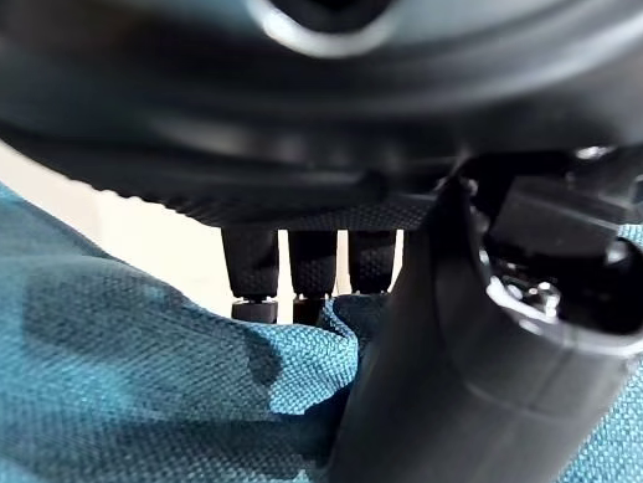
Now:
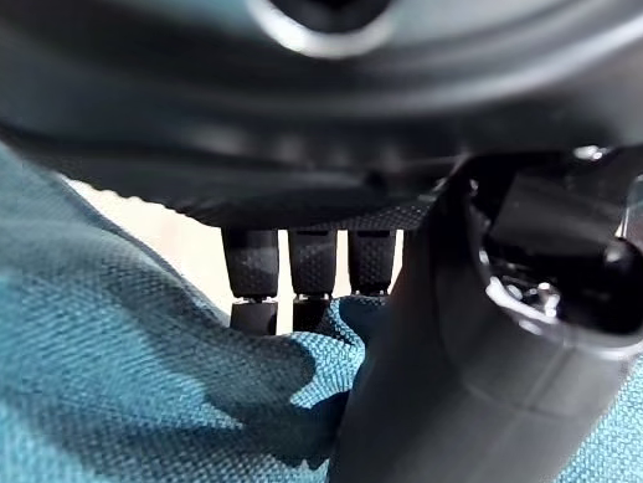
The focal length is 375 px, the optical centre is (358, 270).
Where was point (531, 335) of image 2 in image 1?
on the gripper
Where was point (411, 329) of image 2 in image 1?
on the gripper
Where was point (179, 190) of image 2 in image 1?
on the gripper
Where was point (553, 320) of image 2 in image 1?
on the gripper
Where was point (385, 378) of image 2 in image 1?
on the gripper
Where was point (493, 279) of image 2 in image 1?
on the gripper
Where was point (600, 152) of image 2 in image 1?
on the gripper
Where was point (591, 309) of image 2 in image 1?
on the gripper
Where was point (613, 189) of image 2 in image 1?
on the gripper
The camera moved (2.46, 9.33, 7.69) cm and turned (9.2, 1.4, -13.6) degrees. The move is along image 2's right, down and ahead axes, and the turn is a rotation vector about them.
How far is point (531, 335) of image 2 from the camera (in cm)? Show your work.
In image 1: it moves with the camera, so can't triangulate
Depth ~ 5.5 cm
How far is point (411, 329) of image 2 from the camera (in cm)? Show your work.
In image 1: it moves with the camera, so can't triangulate
Depth ~ 6.9 cm
